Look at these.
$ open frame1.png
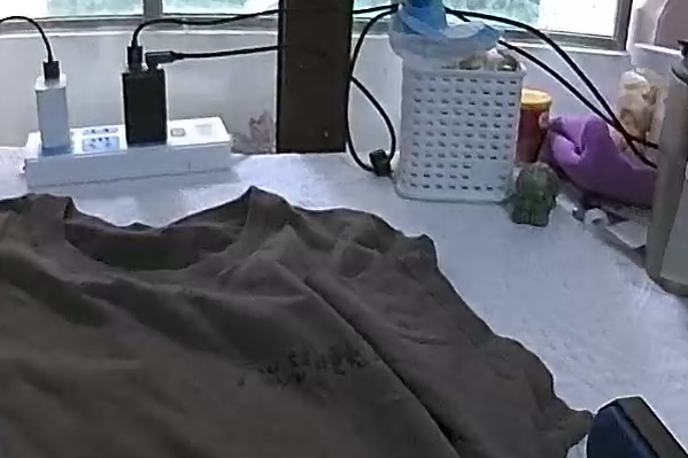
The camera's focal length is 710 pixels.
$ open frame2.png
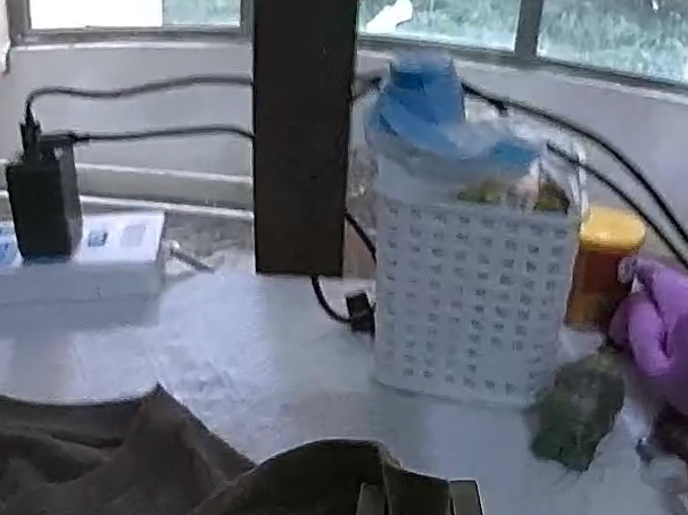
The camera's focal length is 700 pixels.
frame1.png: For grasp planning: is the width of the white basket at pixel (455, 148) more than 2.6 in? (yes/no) yes
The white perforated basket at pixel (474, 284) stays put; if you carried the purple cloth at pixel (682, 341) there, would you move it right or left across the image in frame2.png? left
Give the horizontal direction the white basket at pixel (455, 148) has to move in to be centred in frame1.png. left
